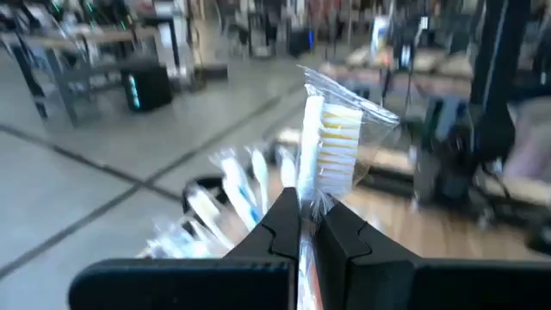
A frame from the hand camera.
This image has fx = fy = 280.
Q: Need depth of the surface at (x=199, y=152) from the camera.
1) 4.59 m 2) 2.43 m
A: 2
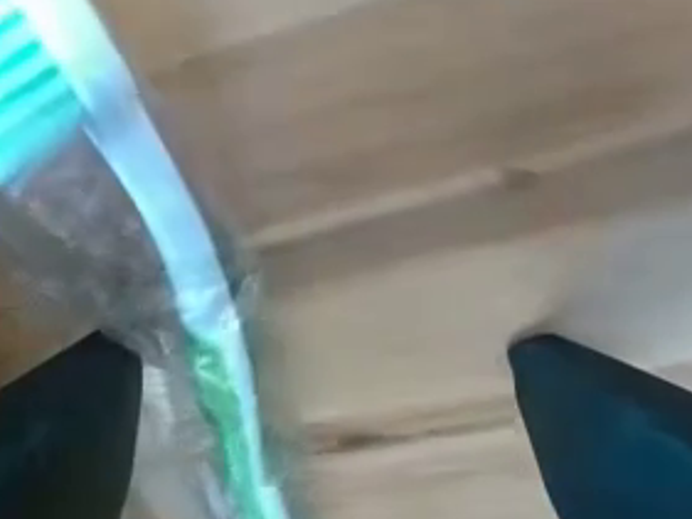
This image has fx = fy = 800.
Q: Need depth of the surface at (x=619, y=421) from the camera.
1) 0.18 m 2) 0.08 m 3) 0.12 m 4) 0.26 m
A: 2
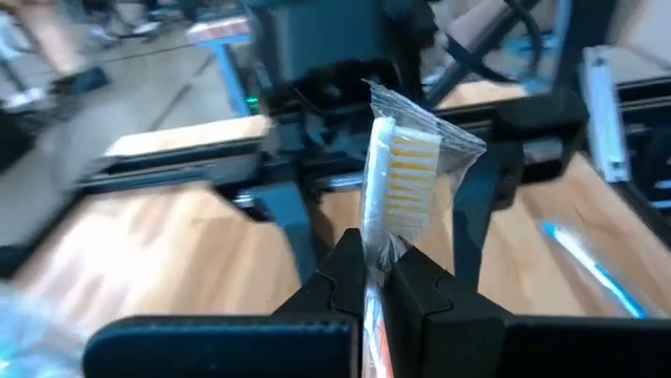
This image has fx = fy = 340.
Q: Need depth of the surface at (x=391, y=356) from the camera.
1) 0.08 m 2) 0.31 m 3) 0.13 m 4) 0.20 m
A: 1
